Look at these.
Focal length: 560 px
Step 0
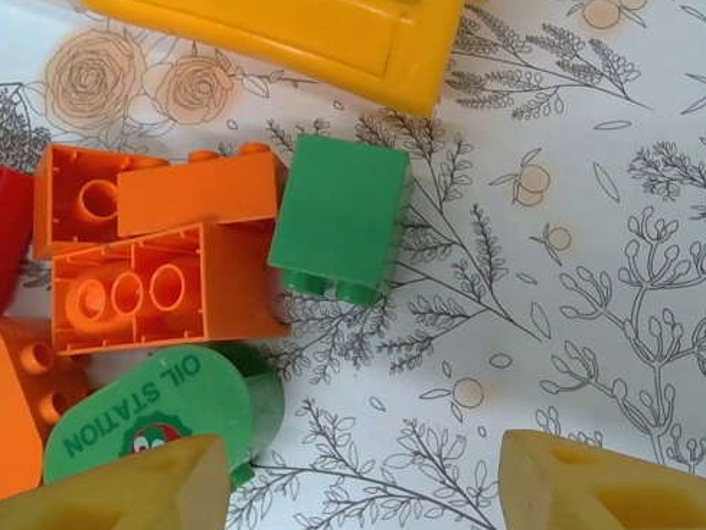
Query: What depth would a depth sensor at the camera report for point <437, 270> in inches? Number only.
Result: 7.0
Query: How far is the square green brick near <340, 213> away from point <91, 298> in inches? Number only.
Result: 3.3
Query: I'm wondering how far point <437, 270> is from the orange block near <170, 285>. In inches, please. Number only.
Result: 3.2
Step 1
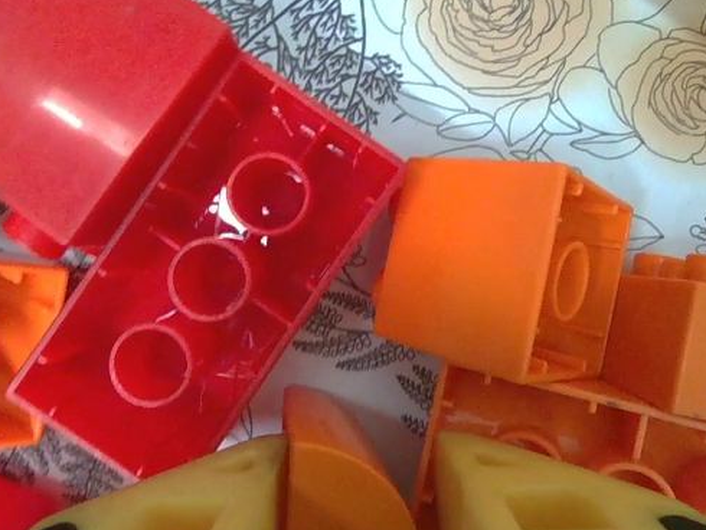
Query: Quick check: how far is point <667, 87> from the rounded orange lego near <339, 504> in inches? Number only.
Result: 3.9
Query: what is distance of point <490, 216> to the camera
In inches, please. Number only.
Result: 3.3
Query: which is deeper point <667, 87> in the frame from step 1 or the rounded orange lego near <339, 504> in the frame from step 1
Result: point <667, 87> in the frame from step 1
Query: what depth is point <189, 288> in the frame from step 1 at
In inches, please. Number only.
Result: 3.5
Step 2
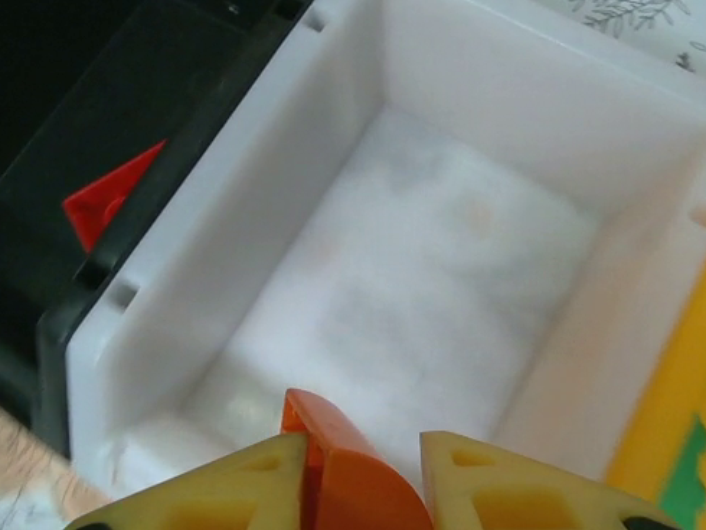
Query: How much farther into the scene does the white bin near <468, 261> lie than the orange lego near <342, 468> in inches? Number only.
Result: 5.2
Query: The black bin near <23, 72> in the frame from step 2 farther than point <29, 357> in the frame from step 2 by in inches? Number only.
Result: 1.5
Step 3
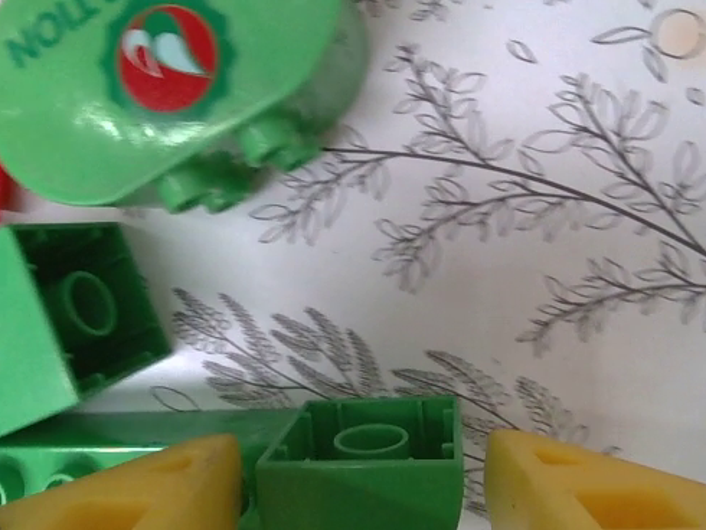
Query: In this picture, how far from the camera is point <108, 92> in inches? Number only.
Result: 3.4
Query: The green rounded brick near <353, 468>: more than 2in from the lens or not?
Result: Yes
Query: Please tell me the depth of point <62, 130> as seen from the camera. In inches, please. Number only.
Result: 3.4
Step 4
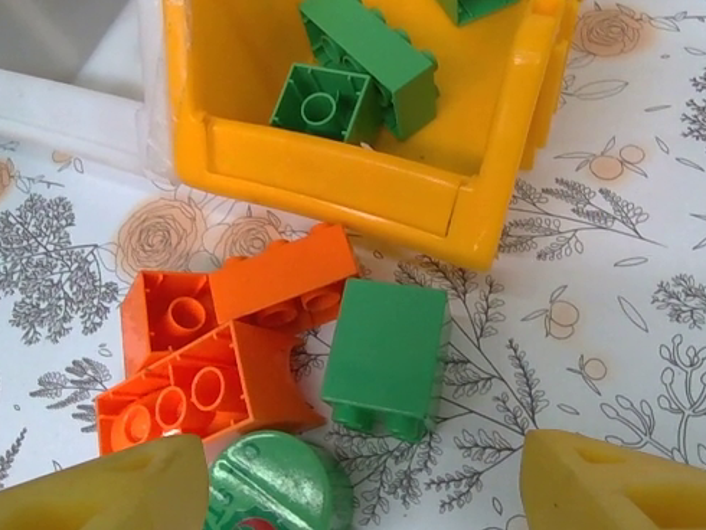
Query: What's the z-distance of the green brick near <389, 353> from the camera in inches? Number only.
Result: 6.5
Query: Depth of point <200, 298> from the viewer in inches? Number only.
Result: 8.2
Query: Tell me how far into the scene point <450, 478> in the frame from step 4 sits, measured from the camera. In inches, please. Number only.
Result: 7.0
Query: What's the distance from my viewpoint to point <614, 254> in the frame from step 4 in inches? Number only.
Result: 7.7
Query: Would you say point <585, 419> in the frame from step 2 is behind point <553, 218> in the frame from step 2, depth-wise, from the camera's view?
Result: No
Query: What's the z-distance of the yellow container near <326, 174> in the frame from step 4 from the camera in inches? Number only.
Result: 7.3
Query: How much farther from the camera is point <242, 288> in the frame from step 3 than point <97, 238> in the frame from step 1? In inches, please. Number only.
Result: 1.4
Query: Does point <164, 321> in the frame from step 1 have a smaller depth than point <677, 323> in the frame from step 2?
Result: Yes
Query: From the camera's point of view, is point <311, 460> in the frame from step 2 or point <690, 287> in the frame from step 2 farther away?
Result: point <690, 287> in the frame from step 2
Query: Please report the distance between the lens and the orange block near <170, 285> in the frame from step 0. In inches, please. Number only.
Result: 6.3
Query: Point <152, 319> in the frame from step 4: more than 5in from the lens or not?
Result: Yes
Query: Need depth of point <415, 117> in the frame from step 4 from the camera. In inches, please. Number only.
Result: 8.6
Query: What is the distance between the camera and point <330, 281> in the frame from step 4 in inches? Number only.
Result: 7.0
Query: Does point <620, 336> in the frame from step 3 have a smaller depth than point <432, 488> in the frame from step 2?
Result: No
